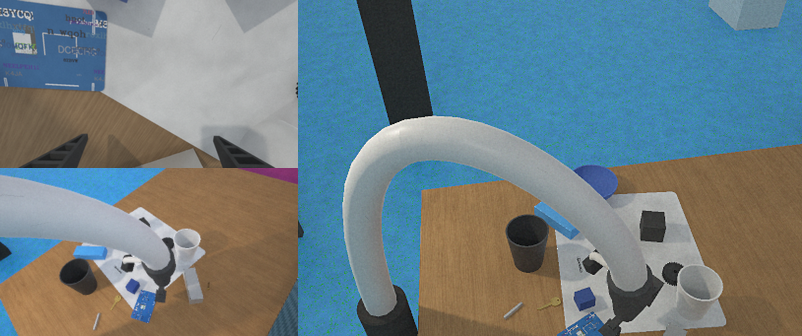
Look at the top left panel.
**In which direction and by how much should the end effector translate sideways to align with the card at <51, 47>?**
About 2.4 in left.

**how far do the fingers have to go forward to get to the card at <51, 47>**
0.6 in in the pointing direction.

